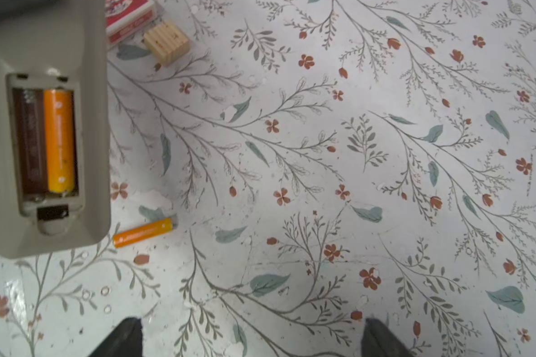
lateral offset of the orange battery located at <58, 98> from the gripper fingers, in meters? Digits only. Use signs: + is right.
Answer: -0.078
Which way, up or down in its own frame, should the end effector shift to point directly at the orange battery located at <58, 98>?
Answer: up
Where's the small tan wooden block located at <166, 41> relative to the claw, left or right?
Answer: left
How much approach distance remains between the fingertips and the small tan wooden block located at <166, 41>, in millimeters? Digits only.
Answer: 233
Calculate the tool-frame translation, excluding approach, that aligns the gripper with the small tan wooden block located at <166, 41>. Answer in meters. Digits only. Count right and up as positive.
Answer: -0.074, 0.055
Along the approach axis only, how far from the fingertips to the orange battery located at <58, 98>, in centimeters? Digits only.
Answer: 6.2
